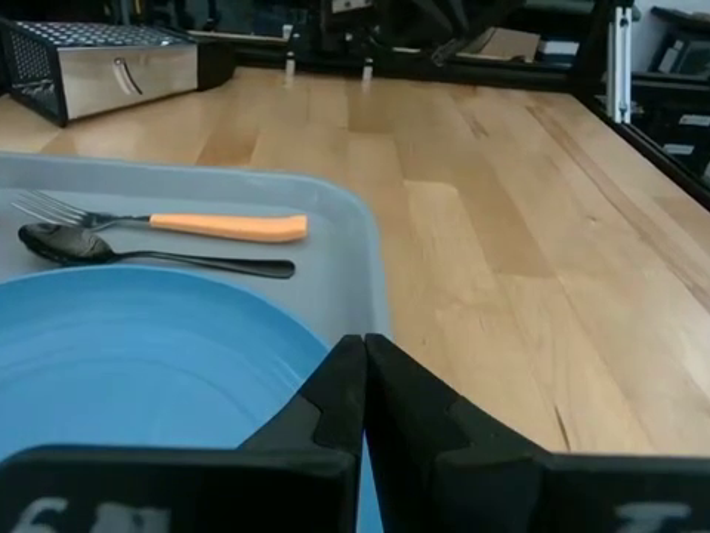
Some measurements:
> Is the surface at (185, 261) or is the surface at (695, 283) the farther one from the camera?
the surface at (695, 283)
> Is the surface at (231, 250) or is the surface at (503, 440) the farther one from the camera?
the surface at (231, 250)
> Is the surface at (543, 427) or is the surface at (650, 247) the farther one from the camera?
the surface at (650, 247)
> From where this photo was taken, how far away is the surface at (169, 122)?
about 48.5 centimetres
